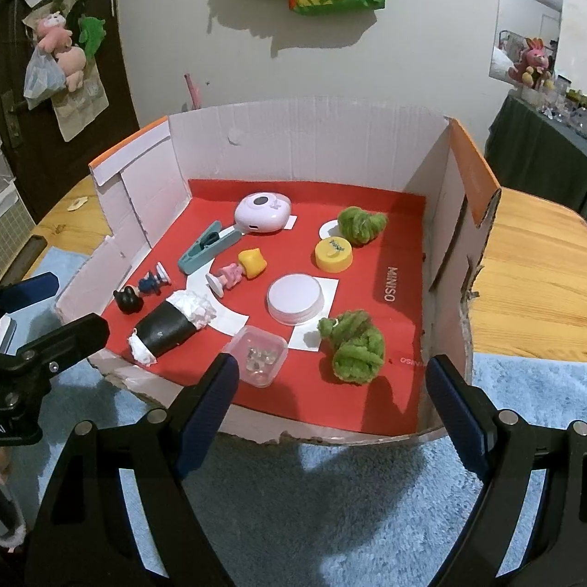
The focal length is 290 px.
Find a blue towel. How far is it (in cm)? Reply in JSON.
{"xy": [379, 504], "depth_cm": 11.7}
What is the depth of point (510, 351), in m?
0.179
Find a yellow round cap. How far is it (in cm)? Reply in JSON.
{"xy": [333, 254], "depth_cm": 21.9}
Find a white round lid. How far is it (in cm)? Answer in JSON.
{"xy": [295, 298], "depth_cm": 19.2}
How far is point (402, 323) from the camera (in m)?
0.187
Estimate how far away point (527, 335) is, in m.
0.186
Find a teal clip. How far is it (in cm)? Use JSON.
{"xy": [206, 247], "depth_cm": 22.7}
